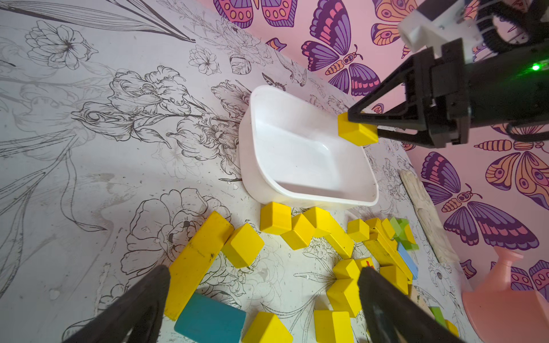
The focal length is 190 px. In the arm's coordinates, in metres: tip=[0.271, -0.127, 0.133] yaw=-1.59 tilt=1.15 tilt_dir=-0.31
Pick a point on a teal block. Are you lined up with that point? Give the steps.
Teal block: at (210, 321)
Where the gripper would land if lowered straight down: (197, 291)
Error right in the image ≈ 0.010 m
Error up in the image ≈ -0.021 m
Image right, in the arm's axes = (cos(yaw), sin(yaw)) = (cos(-1.59), sin(-1.59)) = (-0.019, -1.000)
Image up, in the arm's axes = (-sin(yaw), cos(yaw)) = (1.000, -0.019)
Move = error right × image right + error up × image up = 0.010 × (-0.019, -1.000) + (-0.021) × (1.000, -0.019) = (-0.021, -0.010) m
Target = tip + move = (0.271, -0.127) + (-0.021, -0.010) = (0.250, -0.137) m
Distance to move = √((-0.021)² + (-0.010)²) = 0.023 m
Lined up (within 0.02 m)? 0.023 ≥ 0.02, so no
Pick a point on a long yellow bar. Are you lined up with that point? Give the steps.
Long yellow bar: at (196, 261)
Where the gripper would land if lowered straight down: (197, 291)
Error right in the image ≈ -0.007 m
Error up in the image ≈ 0.022 m
Image right, in the arm's axes = (cos(yaw), sin(yaw)) = (cos(-1.59), sin(-1.59)) = (-0.019, -1.000)
Image up, in the arm's axes = (-sin(yaw), cos(yaw)) = (1.000, -0.019)
Move = error right × image right + error up × image up = -0.007 × (-0.019, -1.000) + 0.022 × (1.000, -0.019) = (0.022, 0.007) m
Target = tip + move = (0.271, -0.127) + (0.022, 0.007) = (0.293, -0.120) m
Distance to move = √(0.022² + 0.007²) = 0.023 m
Lined up (within 0.02 m)? 0.023 ≥ 0.02, so no
